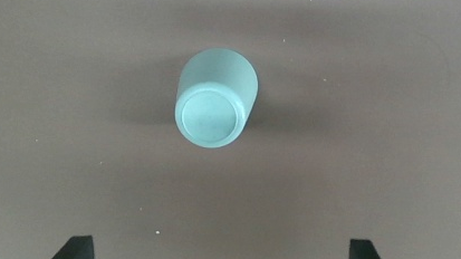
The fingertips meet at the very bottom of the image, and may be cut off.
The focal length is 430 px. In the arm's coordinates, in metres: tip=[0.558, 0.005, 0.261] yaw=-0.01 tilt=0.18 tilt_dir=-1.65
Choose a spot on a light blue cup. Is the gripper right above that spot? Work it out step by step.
Light blue cup: at (219, 79)
Where the gripper would land: (241, 103)
Error right in the image: about -0.018 m
Error up in the image: about 0.015 m
Image right, in the arm's axes = (cos(yaw), sin(yaw)) = (cos(-0.01), sin(-0.01)) = (1.000, -0.010)
Image up, in the arm's axes = (-sin(yaw), cos(yaw)) = (0.010, 1.000)
Move = error right * image right + error up * image up = -0.018 * (1.000, -0.010) + 0.015 * (0.010, 1.000) = (-0.018, 0.015) m
New position = tip + move = (0.558, 0.005) + (-0.018, 0.015) = (0.540, 0.020) m
Distance to move = sqrt((-0.018)^2 + 0.015^2) = 0.023 m
Lined up (within 0.02 m)? 0.023 >= 0.02, so no
